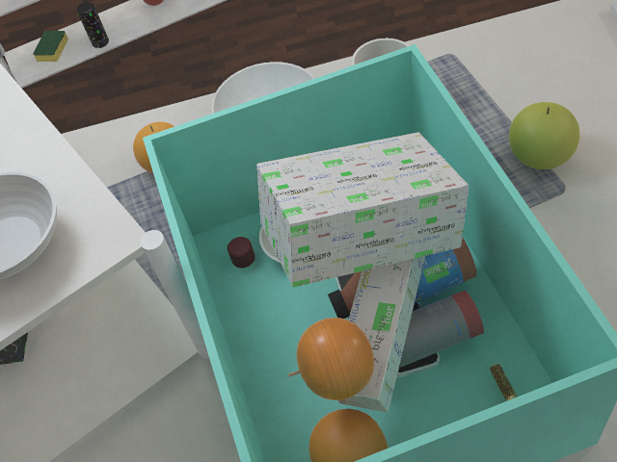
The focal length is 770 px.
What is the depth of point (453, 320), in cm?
73.6
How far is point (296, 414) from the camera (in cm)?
76.1
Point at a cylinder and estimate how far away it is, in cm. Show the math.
Location: (241, 252)
Endpoints: (236, 237), (245, 266)
Apparent size = sqrt((245 - 236)**2 + (266 - 237)**2) = 30 px
True size ~ 3.5 cm
Depth = focal length * true size / apparent size = 770 * 3.5 / 30 = 89.8 cm
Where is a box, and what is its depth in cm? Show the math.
Location: (361, 207)
Endpoints: (262, 228), (467, 187)
Apparent size = sqrt((467 - 262)**2 + (228 - 187)**2) = 209 px
True size ~ 19.0 cm
Depth = focal length * true size / apparent size = 770 * 19.0 / 209 = 70.0 cm
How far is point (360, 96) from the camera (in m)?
0.831
